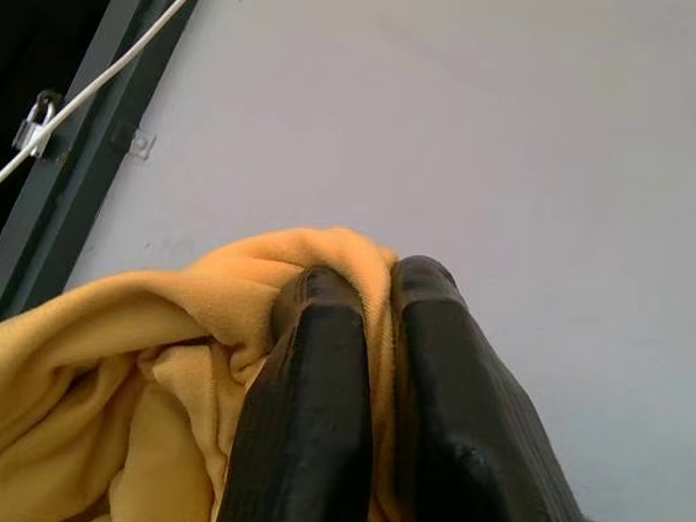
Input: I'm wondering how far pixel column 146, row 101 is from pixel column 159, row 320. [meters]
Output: 0.671m
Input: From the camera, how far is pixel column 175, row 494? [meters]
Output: 0.101m
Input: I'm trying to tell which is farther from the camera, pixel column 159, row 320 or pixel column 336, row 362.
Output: Pixel column 159, row 320
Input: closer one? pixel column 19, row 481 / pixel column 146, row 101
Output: Pixel column 19, row 481
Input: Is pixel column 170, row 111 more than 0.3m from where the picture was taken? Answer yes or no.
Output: Yes
